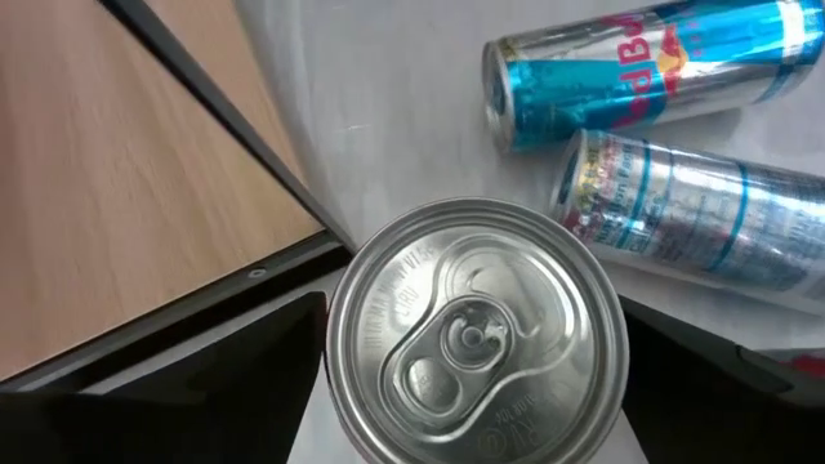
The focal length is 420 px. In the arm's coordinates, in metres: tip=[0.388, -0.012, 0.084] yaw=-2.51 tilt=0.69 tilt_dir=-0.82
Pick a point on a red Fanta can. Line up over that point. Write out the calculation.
Red Fanta can: at (475, 342)
Spot straight below the gripper: (454, 309)
Error right in the picture: about 0.004 m
Error up in the picture: about -0.012 m
Picture right, in the arm's axes = (cos(yaw), sin(yaw)) = (cos(-2.51), sin(-2.51)) = (-0.807, -0.590)
Picture up, in the arm's axes = (-sin(yaw), cos(yaw)) = (0.590, -0.807)
Move = error right * picture right + error up * picture up = 0.004 * (-0.807, -0.590) + (-0.012) * (0.590, -0.807) = (-0.010, 0.007) m
New position = tip + move = (0.388, -0.012) + (-0.010, 0.007) = (0.378, -0.005) m
Distance to move = sqrt((-0.010)^2 + 0.007^2) = 0.012 m
Lined up before the move (within 0.02 m)? 0.012 < 0.02, so yes
